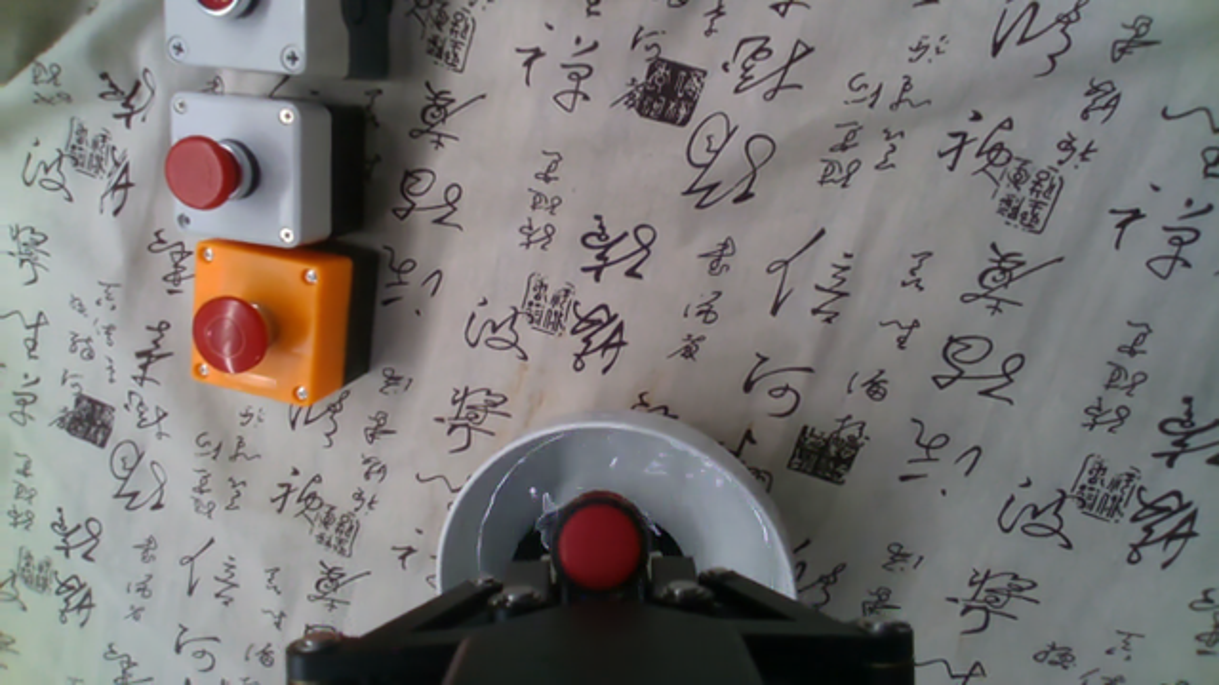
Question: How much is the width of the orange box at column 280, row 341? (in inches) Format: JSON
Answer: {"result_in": 3.7}

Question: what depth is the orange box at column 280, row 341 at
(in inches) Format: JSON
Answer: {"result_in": 17.9}

